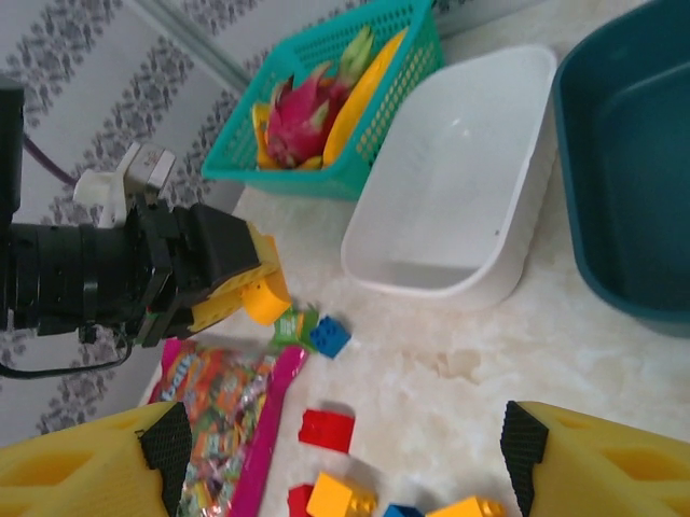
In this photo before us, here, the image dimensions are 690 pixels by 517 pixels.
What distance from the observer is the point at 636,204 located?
1.006ft

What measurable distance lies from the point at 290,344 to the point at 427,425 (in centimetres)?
18.7

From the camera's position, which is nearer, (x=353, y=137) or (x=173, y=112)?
(x=353, y=137)

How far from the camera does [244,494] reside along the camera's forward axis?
40.3 cm

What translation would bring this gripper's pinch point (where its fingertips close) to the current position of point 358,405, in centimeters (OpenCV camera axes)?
(1.2, 9.6, 29.8)

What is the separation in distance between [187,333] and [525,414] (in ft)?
0.83

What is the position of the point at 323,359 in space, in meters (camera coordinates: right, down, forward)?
(-0.022, 0.101, 0.447)

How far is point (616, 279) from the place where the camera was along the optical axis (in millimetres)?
286

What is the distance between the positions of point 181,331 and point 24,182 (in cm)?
50.1

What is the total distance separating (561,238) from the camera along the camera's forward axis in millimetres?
336

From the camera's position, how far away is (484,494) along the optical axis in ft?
0.94

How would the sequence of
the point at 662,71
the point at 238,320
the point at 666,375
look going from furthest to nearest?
the point at 238,320, the point at 662,71, the point at 666,375

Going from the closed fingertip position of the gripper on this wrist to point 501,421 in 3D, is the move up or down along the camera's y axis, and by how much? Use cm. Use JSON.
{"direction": "down", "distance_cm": 7.9}

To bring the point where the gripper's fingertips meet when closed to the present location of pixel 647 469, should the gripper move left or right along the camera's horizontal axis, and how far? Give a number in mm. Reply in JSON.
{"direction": "right", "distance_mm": 50}

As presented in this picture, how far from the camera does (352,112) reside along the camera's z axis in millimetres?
513

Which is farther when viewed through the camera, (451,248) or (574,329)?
(451,248)

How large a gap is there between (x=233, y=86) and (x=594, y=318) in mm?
742

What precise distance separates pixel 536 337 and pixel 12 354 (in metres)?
0.68

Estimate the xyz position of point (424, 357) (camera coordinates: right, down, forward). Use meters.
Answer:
(0.069, 0.082, 0.369)

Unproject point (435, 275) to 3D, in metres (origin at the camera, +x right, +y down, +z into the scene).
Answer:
(0.084, 0.011, 0.399)

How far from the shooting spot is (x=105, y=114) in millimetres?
668

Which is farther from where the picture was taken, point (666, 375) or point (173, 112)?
point (173, 112)

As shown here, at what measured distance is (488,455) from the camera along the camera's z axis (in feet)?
0.98

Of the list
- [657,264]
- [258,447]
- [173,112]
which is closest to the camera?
[657,264]

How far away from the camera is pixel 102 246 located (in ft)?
0.76

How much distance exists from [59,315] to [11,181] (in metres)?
0.07

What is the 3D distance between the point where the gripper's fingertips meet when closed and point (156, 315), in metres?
0.19
